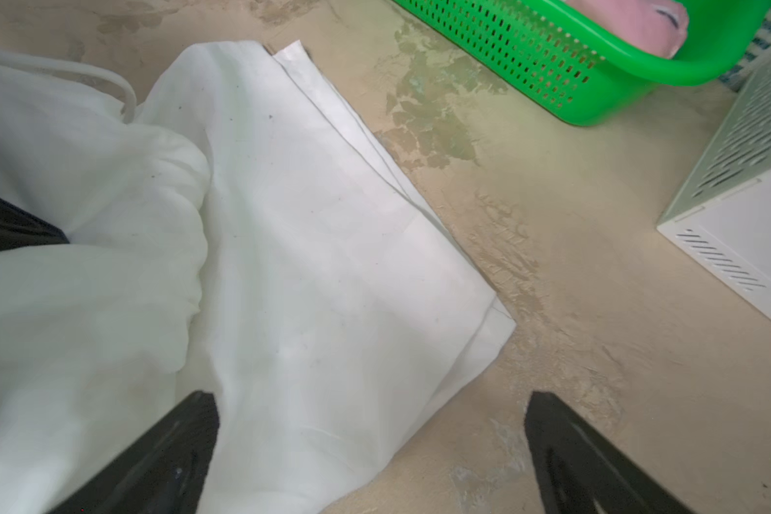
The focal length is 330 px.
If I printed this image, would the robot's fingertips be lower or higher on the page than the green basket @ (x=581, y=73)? lower
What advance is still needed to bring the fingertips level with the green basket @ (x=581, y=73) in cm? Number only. 22.0
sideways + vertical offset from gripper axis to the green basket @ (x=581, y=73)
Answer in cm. right by 16.0, then up by 7.3
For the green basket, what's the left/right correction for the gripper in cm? right by 16.0
